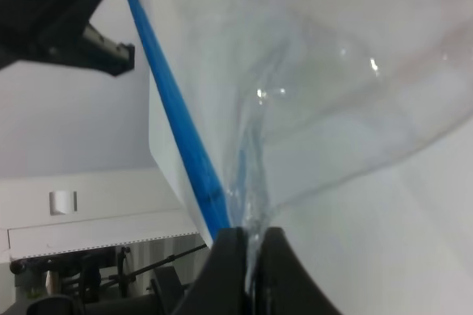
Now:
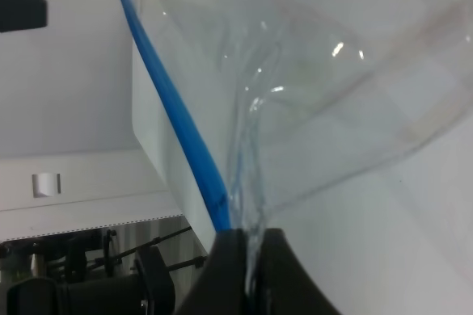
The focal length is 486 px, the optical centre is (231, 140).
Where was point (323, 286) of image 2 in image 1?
[340, 307]
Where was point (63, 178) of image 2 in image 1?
[79, 196]
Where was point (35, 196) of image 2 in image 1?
[51, 214]
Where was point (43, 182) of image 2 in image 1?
[60, 199]
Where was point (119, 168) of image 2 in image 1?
[134, 185]
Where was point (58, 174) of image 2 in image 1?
[75, 191]
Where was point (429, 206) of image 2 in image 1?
[448, 227]
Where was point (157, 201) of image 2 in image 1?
[171, 218]
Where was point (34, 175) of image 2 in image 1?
[51, 193]
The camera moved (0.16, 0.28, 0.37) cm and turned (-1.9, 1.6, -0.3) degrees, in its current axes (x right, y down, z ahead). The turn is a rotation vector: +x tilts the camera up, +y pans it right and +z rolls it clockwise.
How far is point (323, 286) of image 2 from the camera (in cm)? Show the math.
In image 1: (340, 307)
Lens distortion: small
With the camera's turn undone = (340, 307) rotated by (1.9, -1.6, 0.3) degrees = (324, 289)
Disparity in y = 289 − 286 = 3 px, too small to triangulate
Estimated depth ≈ 34.7 cm
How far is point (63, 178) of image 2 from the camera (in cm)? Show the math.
In image 1: (79, 196)
Lens distortion: small
With the camera's turn undone = (79, 196) rotated by (1.9, -1.6, 0.3) degrees = (64, 179)
Disparity in x = 64 − 63 = 1 px, too small to triangulate
Estimated depth ≈ 157.6 cm
